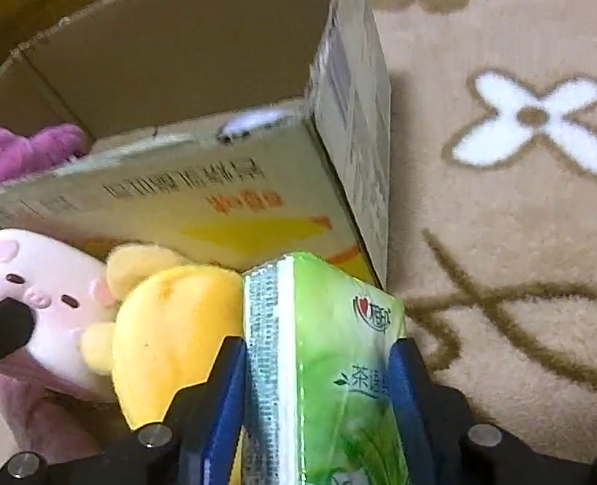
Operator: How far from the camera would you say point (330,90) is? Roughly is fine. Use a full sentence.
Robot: The camera is separated from point (330,90) by 12 cm.
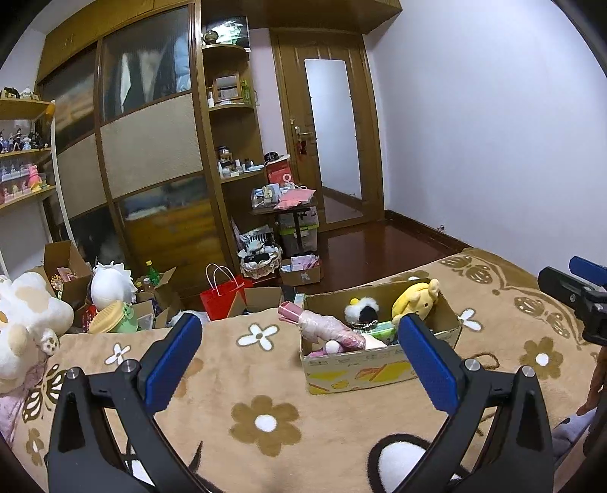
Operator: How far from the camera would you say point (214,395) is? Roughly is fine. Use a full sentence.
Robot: The camera is separated from point (214,395) by 34 cm.
